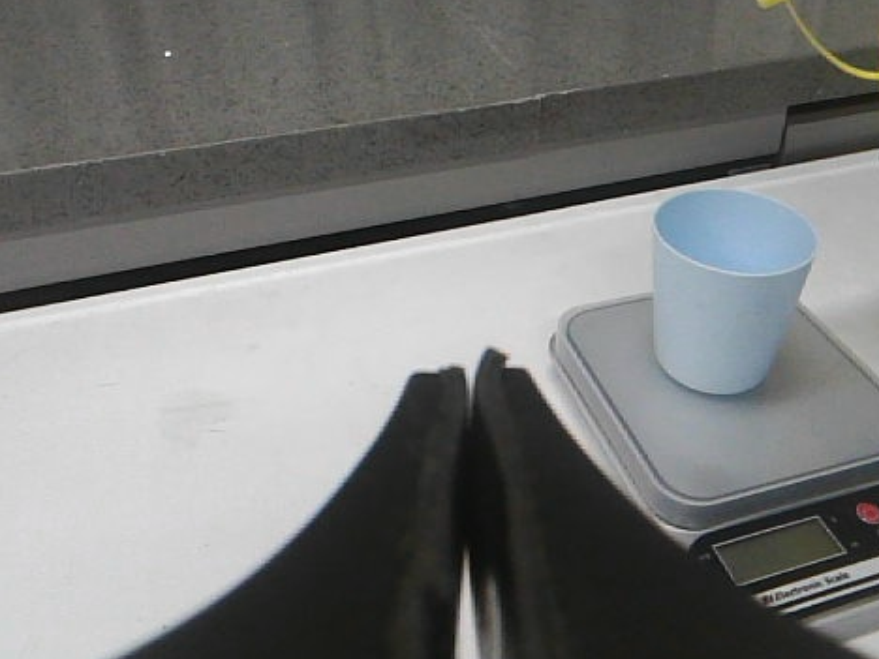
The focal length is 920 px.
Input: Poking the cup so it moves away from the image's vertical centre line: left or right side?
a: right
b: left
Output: b
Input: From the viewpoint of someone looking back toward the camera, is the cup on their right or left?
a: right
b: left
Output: b
